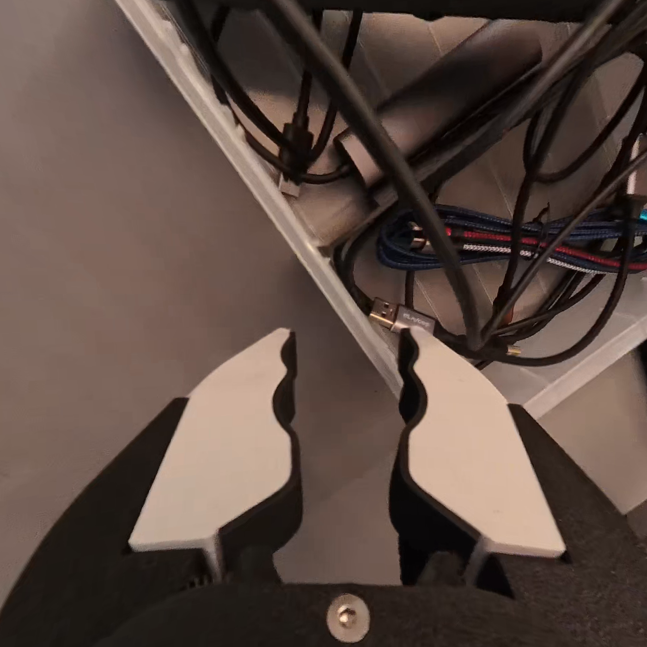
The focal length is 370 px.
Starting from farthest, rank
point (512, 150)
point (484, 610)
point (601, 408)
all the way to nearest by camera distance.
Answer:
point (601, 408) → point (512, 150) → point (484, 610)

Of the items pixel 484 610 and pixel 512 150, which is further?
pixel 512 150

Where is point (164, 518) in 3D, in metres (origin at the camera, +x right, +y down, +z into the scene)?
(-0.027, 0.034, 0.064)

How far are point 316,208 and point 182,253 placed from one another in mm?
73

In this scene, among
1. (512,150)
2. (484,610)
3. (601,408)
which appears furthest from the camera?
(601,408)

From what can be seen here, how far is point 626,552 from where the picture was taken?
5.4cm

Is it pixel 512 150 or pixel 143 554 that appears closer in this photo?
pixel 143 554

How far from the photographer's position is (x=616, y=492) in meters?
0.290

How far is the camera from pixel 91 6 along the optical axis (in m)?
0.174

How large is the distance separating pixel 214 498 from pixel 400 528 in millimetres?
37

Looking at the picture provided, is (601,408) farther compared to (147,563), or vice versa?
(601,408)

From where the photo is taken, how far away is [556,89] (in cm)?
13.7

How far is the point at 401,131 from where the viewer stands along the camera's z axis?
0.601 ft

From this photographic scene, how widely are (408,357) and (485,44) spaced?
161 millimetres

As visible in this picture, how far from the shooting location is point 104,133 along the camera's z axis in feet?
0.603

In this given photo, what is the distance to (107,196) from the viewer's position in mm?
189

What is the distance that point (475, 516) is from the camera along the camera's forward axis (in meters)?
0.061

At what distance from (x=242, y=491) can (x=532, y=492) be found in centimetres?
5.5

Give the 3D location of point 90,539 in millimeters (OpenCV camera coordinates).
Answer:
(-38, 36, 62)

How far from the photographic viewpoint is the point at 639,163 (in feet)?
0.506

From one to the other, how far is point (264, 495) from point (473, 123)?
0.636 feet

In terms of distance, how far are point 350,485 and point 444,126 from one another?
8.64 inches

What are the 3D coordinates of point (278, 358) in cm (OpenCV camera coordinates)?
(-1.2, 1.1, 10.9)
